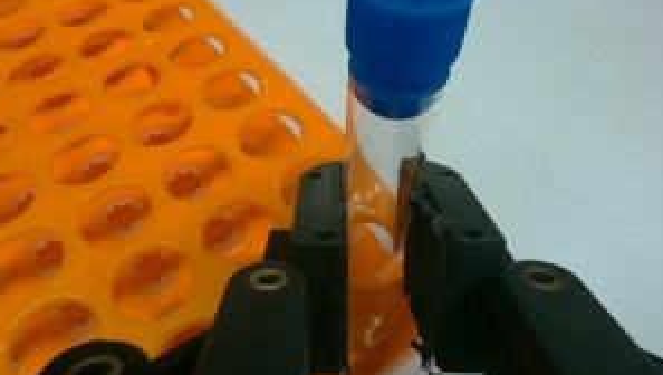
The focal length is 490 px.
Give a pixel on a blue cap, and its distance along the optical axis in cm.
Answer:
(405,88), 5.6 cm

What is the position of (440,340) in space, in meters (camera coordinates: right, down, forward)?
(0.018, 0.025, 0.079)

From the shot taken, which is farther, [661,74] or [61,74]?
[661,74]

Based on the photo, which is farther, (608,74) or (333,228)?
(608,74)

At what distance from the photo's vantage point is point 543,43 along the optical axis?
0.231 m

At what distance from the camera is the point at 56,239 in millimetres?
117

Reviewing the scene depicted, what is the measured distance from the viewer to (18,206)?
0.125 metres

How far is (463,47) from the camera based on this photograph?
9.06 inches

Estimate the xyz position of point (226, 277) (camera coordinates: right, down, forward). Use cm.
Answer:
(-2.4, 2.0, 10.9)

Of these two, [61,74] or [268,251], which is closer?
[268,251]

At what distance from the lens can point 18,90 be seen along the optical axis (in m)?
0.147

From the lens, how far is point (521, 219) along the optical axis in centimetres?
17.4

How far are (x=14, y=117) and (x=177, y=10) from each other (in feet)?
0.215

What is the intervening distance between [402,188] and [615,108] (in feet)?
0.565

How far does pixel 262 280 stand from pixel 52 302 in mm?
63

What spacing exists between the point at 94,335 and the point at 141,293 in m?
0.013

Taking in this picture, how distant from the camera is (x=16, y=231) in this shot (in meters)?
0.117

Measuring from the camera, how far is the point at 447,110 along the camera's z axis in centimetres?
20.7
